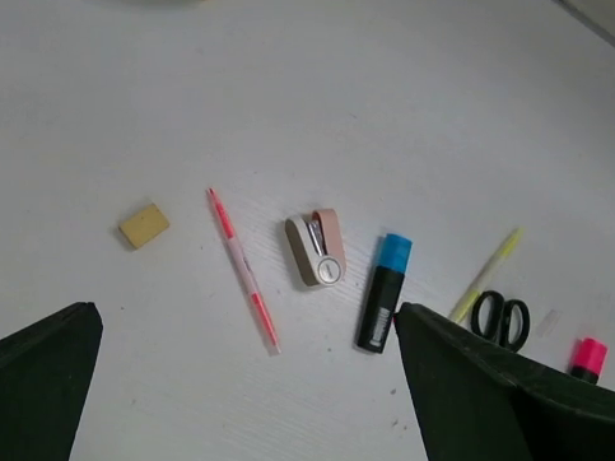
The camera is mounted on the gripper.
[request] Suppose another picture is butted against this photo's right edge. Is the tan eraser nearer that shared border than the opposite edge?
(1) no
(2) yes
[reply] (1)
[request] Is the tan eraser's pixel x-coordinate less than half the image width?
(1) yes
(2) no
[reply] (1)
